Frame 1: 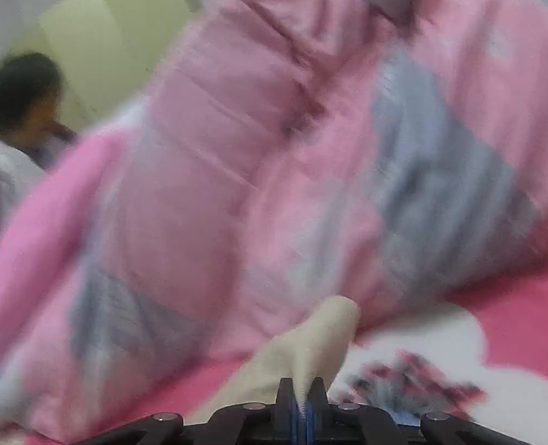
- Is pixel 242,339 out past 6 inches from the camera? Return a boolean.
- true
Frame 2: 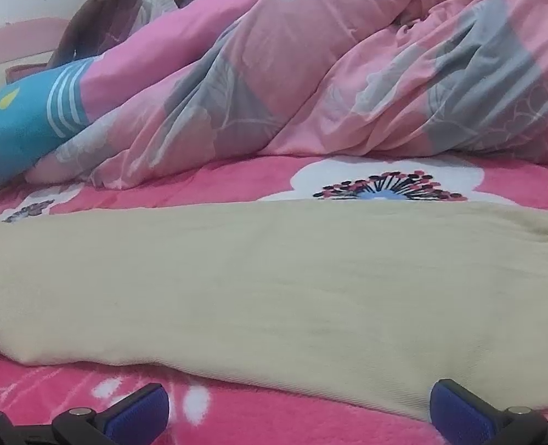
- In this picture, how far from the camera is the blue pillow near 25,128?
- Close to 24.9 inches.
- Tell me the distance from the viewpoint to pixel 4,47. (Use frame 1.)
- Depth: 73.1 inches.
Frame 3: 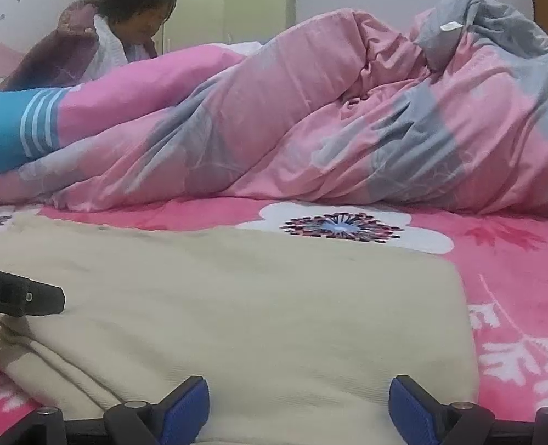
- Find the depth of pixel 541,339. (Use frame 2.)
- 5.4 inches or so.
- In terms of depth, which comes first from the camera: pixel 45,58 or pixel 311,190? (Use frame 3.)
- Pixel 311,190 is the nearer one.
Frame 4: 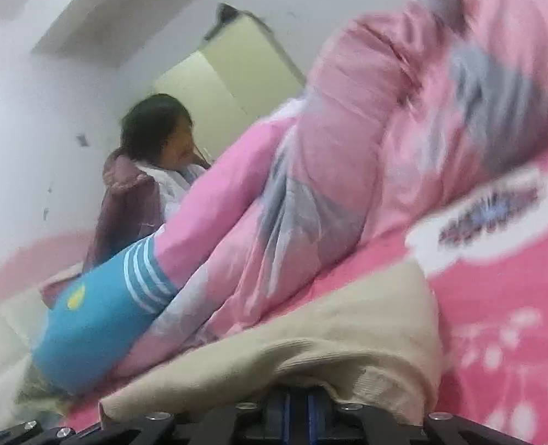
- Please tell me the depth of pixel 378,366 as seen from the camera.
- The camera is 5.1 inches from pixel 378,366.
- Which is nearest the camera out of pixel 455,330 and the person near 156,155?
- The closer one is pixel 455,330.
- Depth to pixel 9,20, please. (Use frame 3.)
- The depth is 51.5 inches.
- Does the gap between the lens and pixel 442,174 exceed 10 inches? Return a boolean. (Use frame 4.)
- true
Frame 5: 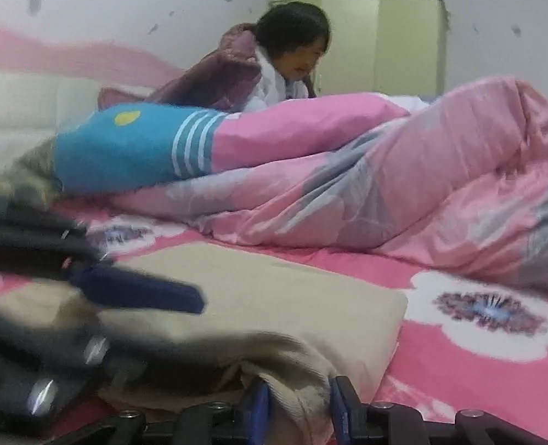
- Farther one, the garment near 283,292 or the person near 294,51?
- It would be the person.
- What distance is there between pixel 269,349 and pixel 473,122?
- Roughly 22.9 inches in a straight line.
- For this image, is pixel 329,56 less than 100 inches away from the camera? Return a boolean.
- true
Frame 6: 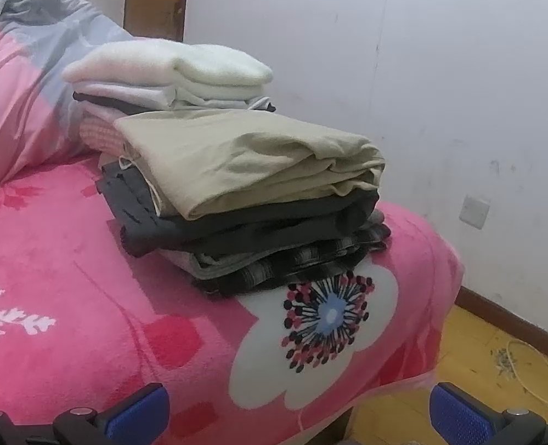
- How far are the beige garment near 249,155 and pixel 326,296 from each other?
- Somewhere around 6.9 inches.
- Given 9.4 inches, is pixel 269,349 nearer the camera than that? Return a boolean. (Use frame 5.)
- true
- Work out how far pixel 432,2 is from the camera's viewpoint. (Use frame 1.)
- 13.5 inches or so.
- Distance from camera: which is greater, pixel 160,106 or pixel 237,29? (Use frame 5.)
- Pixel 237,29 is more distant.
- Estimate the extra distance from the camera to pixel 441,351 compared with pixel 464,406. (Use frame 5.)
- It's 3.3 inches farther away.
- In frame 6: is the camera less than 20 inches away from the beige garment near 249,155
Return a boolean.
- true
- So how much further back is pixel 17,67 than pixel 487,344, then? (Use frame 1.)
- It's 20.9 inches farther away.
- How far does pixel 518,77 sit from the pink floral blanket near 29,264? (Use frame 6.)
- The distance is about 46.8 inches.
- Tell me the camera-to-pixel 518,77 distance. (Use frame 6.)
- Roughly 37.9 inches.
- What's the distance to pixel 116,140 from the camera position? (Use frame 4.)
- It's roughly 89.8 inches from the lens.
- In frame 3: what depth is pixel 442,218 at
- The depth is 19.5 inches.
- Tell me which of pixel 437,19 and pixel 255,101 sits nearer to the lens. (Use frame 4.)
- I'd say pixel 437,19.
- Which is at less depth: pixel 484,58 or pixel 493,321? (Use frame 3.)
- Pixel 493,321 is the nearer one.
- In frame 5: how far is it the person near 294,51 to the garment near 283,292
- I get 40.2 inches.
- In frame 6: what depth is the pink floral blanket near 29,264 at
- Around 15.2 inches.
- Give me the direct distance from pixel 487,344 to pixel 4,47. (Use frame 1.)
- About 102.9 inches, straight-line.
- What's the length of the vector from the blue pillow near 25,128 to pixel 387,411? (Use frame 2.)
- Somewhere around 29.2 inches.
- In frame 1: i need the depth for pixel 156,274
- Somewhere near 14.3 inches.
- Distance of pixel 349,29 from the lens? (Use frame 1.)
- It's 15.9 inches away.
